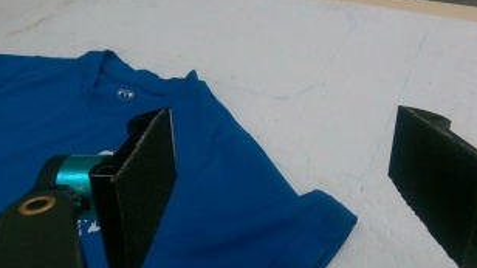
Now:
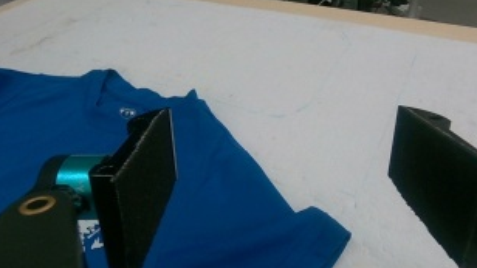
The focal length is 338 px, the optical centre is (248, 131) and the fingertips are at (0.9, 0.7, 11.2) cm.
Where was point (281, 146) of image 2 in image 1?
[284, 128]
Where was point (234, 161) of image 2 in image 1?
[236, 144]
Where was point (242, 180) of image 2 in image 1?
[244, 163]
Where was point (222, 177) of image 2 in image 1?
[223, 159]
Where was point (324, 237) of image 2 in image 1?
[329, 221]
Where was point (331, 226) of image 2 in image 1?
[337, 210]
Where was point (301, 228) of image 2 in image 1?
[305, 212]
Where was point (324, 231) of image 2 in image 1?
[329, 215]
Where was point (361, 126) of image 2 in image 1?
[367, 108]
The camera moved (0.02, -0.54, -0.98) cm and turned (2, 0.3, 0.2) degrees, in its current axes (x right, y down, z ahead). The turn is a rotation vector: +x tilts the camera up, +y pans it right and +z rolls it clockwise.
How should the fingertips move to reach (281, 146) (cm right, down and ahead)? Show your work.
Match in image 1: (284, 128)
Lens distortion: small
Without the rotation = (284, 128) rotated by (-2, -0.3, -0.2) degrees = (282, 140)
Parallax in y = 140 - 146 = -6 px, too small to triangulate
Depth by eye ~ 27.8 cm
Right of the camera = (x - centre x) * depth / focal length = (281 - 248) * 27.8 / 338 = 2.7 cm
Down from the camera = (y - centre y) * depth / focal length = (146 - 131) * 27.8 / 338 = 1.2 cm
Offset = (right, down, depth) - fingertips = (2.7, 1.2, 27.8) - (0.9, 0.7, 11.2) = (1.8, 0.5, 16.6) cm
Would closing now pinch that exact spot? no
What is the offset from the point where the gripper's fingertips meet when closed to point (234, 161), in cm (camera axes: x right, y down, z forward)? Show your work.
Match in image 1: (236, 144)
Lens distortion: small
Without the rotation = (236, 144) rotated by (-2, -0.3, -0.2) degrees = (234, 156)
Parallax in y = 156 - 161 = -5 px, too small to triangulate
Depth by eye ~ 25.6 cm
Right of the camera = (x - centre x) * depth / focal length = (234 - 248) * 25.6 / 338 = -1.1 cm
Down from the camera = (y - centre y) * depth / focal length = (161 - 131) * 25.6 / 338 = 2.3 cm
Offset = (right, down, depth) - fingertips = (-1.1, 2.3, 25.6) - (0.9, 0.7, 11.2) = (-2.0, 1.6, 14.4) cm
Would closing now pinch that exact spot? no
